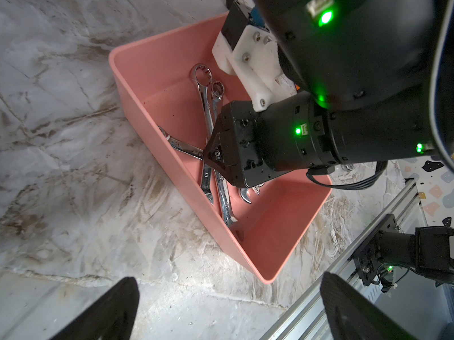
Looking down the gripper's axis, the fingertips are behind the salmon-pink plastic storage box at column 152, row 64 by 15 cm.
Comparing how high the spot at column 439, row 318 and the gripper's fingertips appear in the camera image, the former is lower.
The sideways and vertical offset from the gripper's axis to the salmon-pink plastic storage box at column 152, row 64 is 7 cm left and 10 cm up.
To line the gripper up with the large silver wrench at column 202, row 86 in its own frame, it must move 7 cm up.
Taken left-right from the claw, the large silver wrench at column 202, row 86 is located 4 cm left.
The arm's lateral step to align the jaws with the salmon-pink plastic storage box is 7 cm left.
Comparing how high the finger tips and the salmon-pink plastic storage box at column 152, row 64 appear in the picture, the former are lower.
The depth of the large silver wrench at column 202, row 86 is 25 cm.
